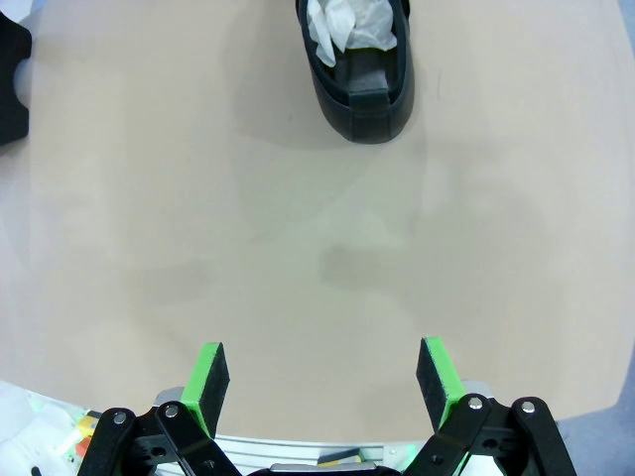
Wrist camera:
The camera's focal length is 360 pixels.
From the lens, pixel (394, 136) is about 11.6 in away.
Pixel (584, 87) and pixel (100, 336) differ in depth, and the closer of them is pixel (584, 87).
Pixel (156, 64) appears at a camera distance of 12.3 in.
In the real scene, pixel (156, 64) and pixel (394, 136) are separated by 9.8 in, point to point.
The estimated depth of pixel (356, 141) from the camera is 10.5 in.
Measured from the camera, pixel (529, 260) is 11.7 in away.
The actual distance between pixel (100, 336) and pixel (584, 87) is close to 23.7 in.
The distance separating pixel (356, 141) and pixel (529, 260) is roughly 7.6 in.
